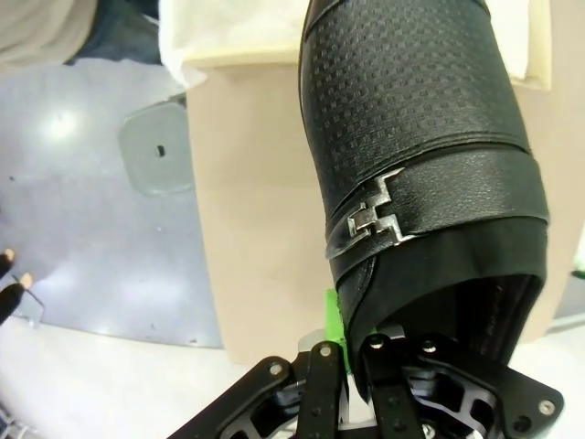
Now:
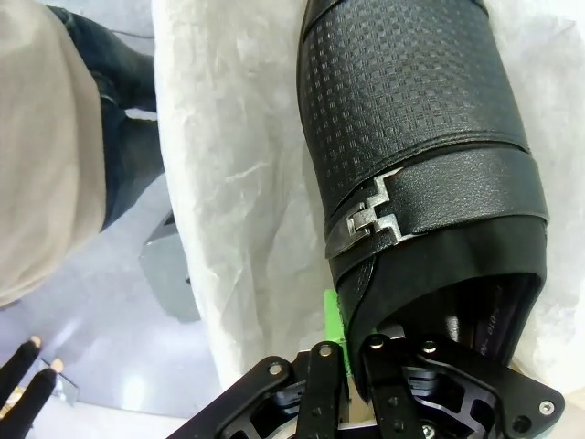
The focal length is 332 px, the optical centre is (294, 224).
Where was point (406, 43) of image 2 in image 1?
moved
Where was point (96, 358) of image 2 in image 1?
[65, 272]
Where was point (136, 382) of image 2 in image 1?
[100, 298]
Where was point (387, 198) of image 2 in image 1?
moved
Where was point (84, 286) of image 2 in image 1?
[64, 192]
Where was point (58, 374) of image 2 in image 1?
[25, 290]
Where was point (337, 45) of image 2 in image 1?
moved
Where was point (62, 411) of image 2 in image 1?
[25, 333]
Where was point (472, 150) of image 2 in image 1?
moved
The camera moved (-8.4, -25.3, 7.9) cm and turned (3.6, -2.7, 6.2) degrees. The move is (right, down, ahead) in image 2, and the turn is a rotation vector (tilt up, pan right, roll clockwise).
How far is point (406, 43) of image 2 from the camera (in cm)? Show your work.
Same point in image 1: it moved, so can't triangulate
Depth ≈ 10.4 cm
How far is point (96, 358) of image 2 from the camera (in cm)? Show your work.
Same point in image 1: (65, 272)
Lens distortion: too large to triangulate
Depth ≈ 155.9 cm
